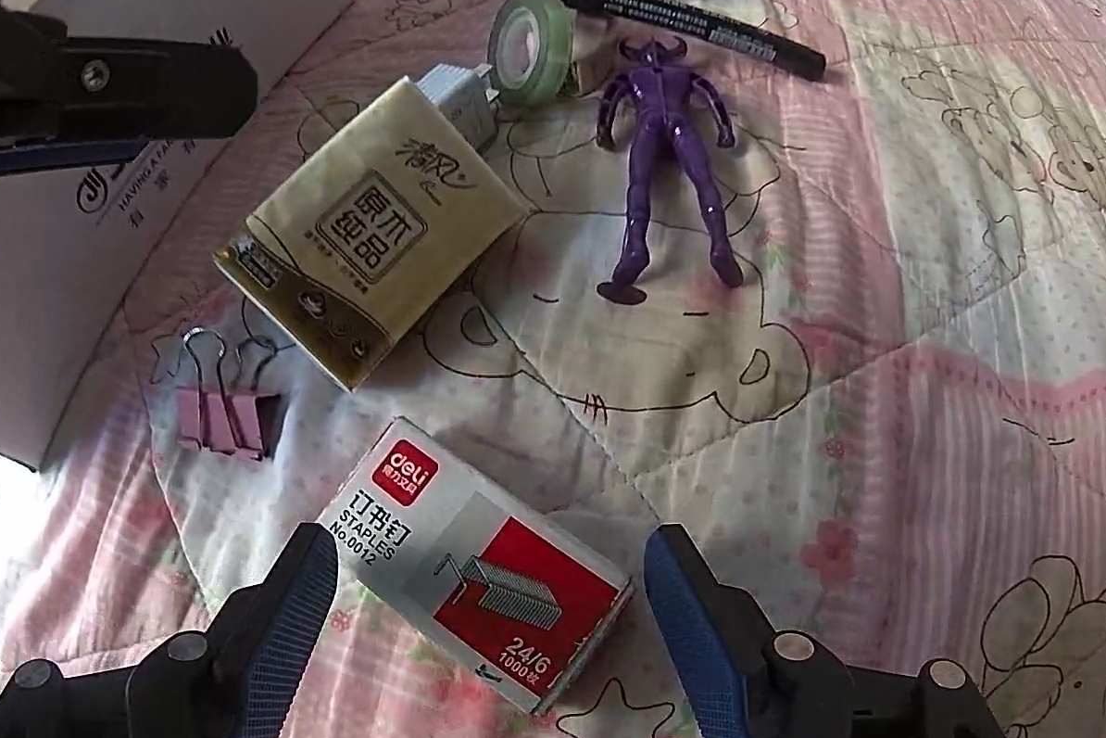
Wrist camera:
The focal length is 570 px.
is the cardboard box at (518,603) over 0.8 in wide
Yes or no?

Yes

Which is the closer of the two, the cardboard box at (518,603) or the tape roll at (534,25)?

Closer: the cardboard box

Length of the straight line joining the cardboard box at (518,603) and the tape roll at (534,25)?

Roughly 18.9 cm.

